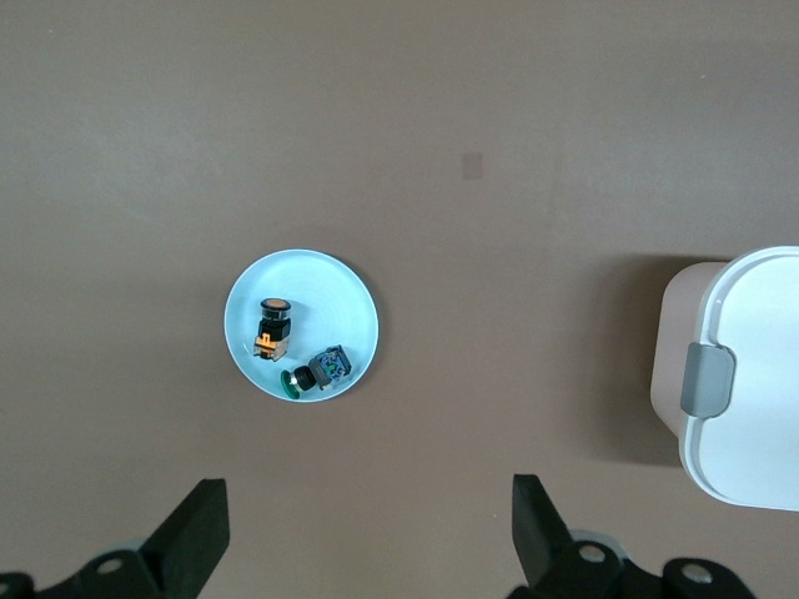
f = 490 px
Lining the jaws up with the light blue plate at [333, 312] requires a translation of 0.074 m to the left and 0.017 m up.
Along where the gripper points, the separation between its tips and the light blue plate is 0.420 m.
